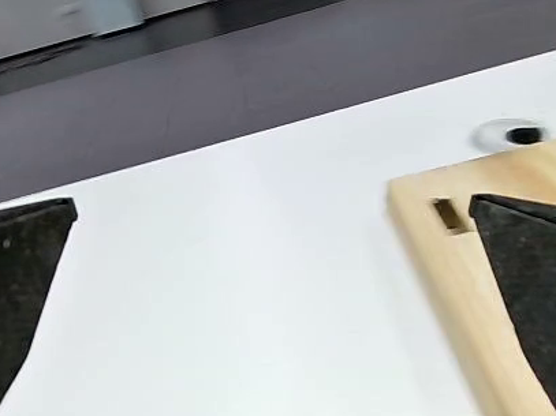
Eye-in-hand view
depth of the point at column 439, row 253 256 mm
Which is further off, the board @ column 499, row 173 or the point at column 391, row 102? the point at column 391, row 102
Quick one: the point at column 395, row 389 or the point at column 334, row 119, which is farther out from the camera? the point at column 334, row 119
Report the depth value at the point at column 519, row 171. 298 mm
